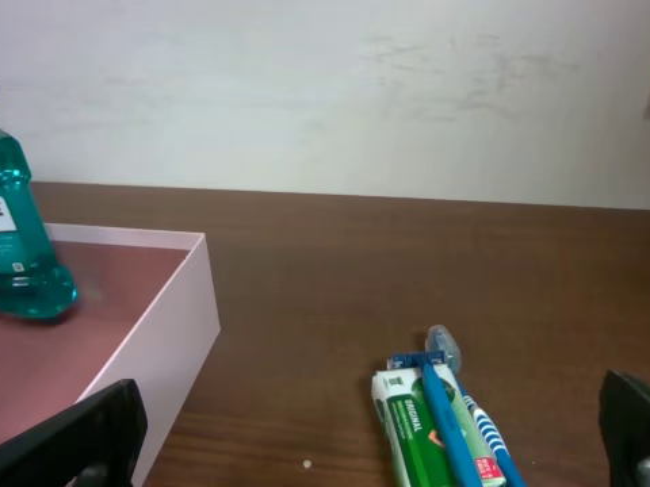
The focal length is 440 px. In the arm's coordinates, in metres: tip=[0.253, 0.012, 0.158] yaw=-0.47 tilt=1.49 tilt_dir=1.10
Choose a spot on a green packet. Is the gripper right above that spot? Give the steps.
Green packet: at (402, 428)
Going straight down, the gripper lands: below the picture
Gap right in the picture ~ 0.031 m
Gap up in the picture ~ 0.107 m
Picture right, in the arm's axes = (cos(yaw), sin(yaw)) = (cos(-0.47), sin(-0.47)) = (0.892, -0.453)
Picture up, in the arm's axes = (-sin(yaw), cos(yaw)) = (0.453, 0.892)
Move = gap right * picture right + gap up * picture up = 0.031 * (0.892, -0.453) + 0.107 * (0.453, 0.892) = (0.076, 0.081) m
Goal = tip + move = (0.253, 0.012) + (0.076, 0.081) = (0.329, 0.093) m
Length of the move = sqrt(0.076**2 + 0.081**2) = 0.111 m
Lined up (within 0.02 m)? 0.111 >= 0.02, so no
